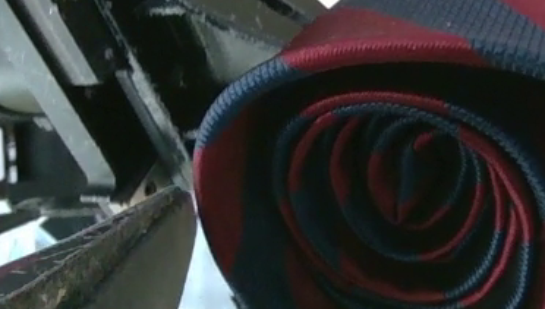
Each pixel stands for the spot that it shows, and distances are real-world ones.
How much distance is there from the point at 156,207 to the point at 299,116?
3.5 centimetres

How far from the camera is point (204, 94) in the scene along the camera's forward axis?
19.4 cm

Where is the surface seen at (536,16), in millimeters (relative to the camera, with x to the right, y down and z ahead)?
(45, -23, 101)

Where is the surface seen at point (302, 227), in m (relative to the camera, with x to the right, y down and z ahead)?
(0.007, 0.016, 0.141)

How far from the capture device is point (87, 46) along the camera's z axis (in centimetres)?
16.7

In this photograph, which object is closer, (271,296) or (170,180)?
(271,296)

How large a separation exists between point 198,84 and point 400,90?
0.295 ft

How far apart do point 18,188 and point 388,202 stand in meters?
0.354

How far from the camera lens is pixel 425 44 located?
0.089 metres

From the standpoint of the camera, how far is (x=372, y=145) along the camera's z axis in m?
0.141

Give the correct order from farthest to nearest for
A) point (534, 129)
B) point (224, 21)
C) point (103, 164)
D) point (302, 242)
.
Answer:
point (103, 164) > point (224, 21) > point (302, 242) > point (534, 129)

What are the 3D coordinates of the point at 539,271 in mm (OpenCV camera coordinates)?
(52, 23, 117)

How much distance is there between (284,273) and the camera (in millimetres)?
144

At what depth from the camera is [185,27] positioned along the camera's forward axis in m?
0.178

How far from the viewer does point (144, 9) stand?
17.1 centimetres

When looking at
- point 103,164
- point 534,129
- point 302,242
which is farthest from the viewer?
point 103,164

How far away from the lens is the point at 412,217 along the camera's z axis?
0.143 metres

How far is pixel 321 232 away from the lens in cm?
14.2

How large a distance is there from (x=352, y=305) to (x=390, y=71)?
0.057 meters

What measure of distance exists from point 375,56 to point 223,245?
5.9cm

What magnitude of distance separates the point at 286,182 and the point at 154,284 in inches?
1.28

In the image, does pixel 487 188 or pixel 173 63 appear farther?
pixel 173 63

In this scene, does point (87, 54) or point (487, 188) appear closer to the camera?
point (487, 188)
